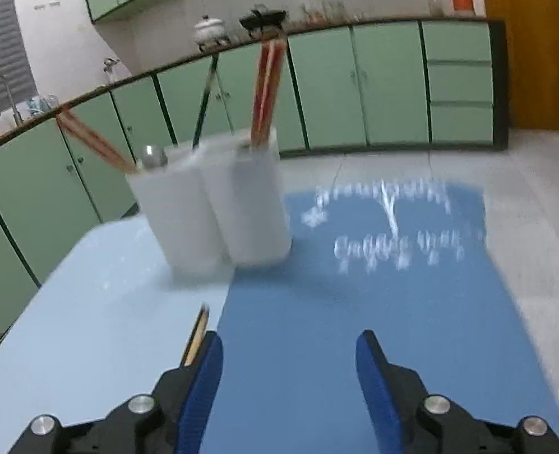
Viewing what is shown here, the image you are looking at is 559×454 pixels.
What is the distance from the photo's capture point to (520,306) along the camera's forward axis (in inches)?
31.08

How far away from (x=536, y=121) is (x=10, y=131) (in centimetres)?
313.8

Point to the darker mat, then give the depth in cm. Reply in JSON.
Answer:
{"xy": [345, 393], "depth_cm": 20.4}

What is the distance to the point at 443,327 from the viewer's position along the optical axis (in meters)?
0.23

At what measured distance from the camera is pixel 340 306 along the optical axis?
0.904ft

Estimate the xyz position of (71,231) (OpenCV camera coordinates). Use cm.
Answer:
(-103.4, 0.4, 148.6)

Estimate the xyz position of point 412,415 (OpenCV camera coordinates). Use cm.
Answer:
(3.2, 4.5, 7.0)

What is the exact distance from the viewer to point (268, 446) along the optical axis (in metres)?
0.18

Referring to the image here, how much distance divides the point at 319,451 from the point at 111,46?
9.765 ft

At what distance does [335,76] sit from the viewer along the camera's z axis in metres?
1.75

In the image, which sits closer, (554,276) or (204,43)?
(554,276)

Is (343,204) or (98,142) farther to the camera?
(343,204)

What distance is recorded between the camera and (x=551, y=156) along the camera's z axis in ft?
5.04

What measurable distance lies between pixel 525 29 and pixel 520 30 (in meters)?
0.04

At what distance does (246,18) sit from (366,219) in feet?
6.57

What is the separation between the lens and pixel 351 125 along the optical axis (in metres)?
1.89

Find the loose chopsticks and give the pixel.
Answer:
(194, 337)

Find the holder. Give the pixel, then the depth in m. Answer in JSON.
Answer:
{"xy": [222, 208], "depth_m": 0.321}

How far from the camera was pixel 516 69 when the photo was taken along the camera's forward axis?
1.76 metres

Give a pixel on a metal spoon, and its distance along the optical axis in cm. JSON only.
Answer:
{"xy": [154, 157], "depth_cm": 35.3}

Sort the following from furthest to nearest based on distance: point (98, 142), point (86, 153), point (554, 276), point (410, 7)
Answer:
point (410, 7), point (86, 153), point (554, 276), point (98, 142)
